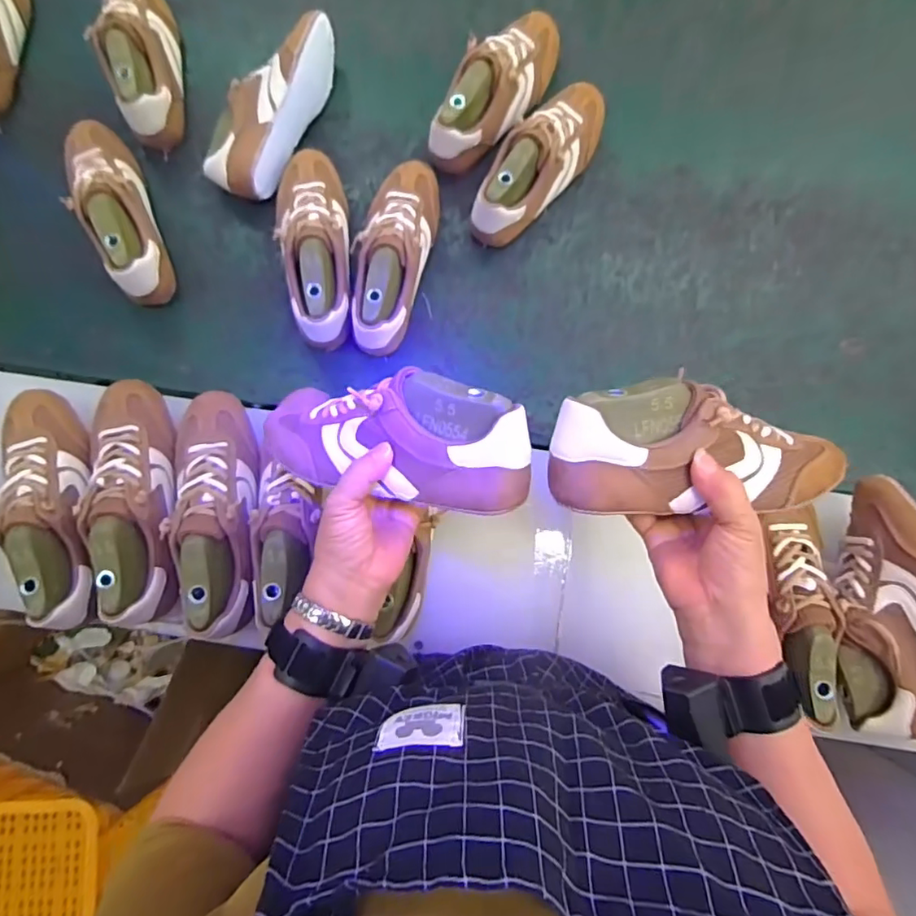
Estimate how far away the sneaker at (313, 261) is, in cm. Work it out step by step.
Opposite edges: (310, 148), (314, 347)
Real size across the view ≈ 22.6 cm
Size in the image = √((314 − 310)² + (347 − 148)²) = 199 px
Focal length ≈ 550 px
Depth = focal length × real size / size in the image = 550 × 22.6 / 199 = 62.5 cm
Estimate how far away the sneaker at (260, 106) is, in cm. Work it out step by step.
Opposite edges: (324, 12), (222, 189)
Real size across the view ≈ 24.4 cm
Size in the image = √((324 − 222)² + (189 − 12)²) = 204 px
Depth = focal length × real size / size in the image = 550 × 24.4 / 204 = 65.8 cm
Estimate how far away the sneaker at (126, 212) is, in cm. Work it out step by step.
Opposite edges: (68, 132), (173, 297)
Real size across the view ≈ 22.5 cm
Size in the image = √((173 − 68)² + (297 − 132)²) = 196 px
Depth = focal length × real size / size in the image = 550 × 22.5 / 196 = 63.1 cm
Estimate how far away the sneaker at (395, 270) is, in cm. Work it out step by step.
Opposite edges: (419, 160), (360, 349)
Real size across the view ≈ 22.6 cm
Size in the image = √((419 − 360)² + (349 − 160)²) = 198 px
Depth = focal length × real size / size in the image = 550 × 22.6 / 198 = 62.8 cm
